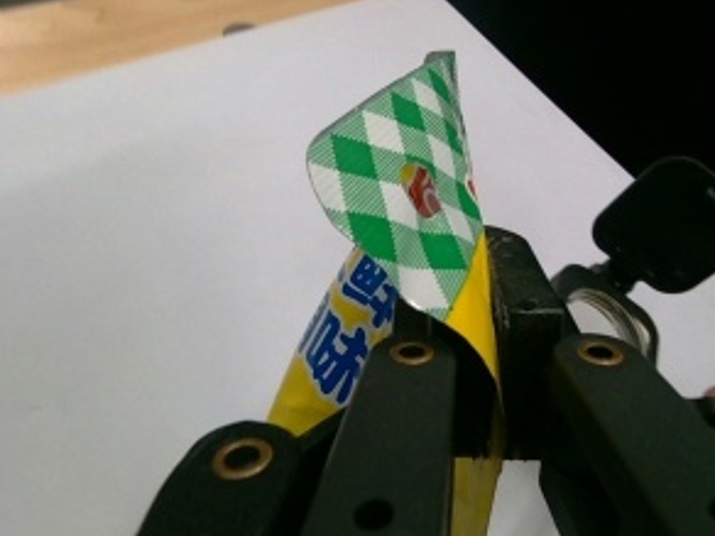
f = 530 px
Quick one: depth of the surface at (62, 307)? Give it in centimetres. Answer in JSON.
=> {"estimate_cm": 27.1}
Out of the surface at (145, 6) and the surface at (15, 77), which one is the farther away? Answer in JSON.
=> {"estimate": "surface at (145, 6)"}
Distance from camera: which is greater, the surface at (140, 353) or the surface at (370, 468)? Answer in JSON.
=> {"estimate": "surface at (140, 353)"}
